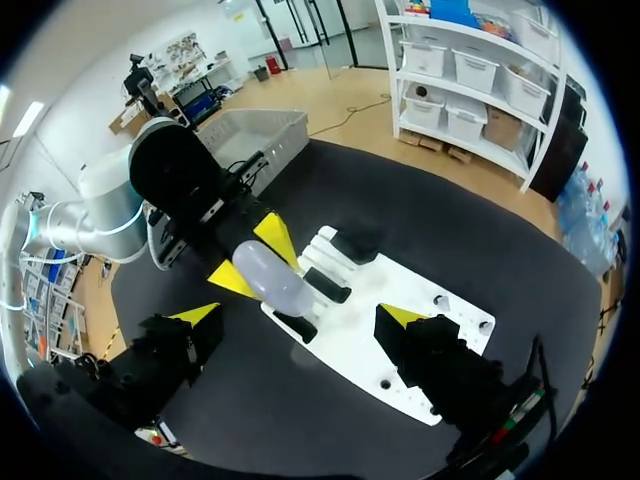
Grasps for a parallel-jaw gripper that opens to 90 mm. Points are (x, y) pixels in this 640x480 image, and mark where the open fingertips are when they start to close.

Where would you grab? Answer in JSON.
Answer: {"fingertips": [[344, 267], [363, 240]]}

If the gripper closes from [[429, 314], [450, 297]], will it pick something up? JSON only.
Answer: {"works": true}

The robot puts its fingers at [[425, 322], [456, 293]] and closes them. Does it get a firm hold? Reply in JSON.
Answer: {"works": true}

